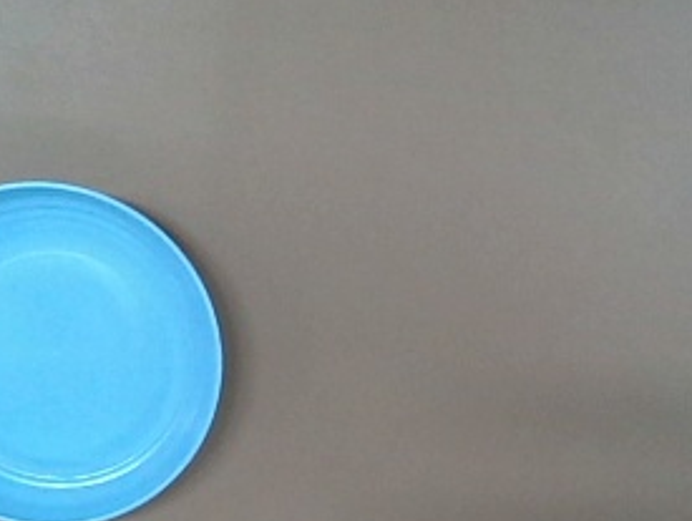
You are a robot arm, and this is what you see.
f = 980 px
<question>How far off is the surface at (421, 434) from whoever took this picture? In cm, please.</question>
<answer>58.1cm from the camera.</answer>
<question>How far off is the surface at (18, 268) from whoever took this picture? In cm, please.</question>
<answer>55.7cm from the camera.</answer>
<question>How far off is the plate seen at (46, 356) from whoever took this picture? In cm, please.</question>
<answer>56.1cm from the camera.</answer>
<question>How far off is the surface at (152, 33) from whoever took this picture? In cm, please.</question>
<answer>55.4cm from the camera.</answer>
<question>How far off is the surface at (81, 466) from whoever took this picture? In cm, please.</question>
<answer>56.7cm from the camera.</answer>
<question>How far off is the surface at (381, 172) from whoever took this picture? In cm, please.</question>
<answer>56.6cm from the camera.</answer>
